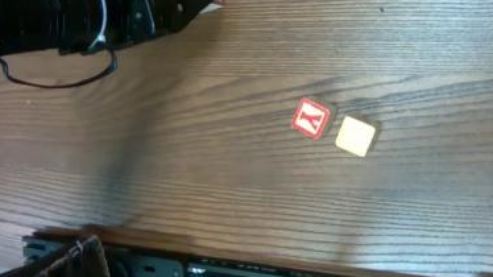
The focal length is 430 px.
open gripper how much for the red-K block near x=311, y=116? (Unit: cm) 3
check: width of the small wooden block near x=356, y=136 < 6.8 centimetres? yes
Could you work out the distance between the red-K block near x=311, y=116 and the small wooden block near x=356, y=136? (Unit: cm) 5
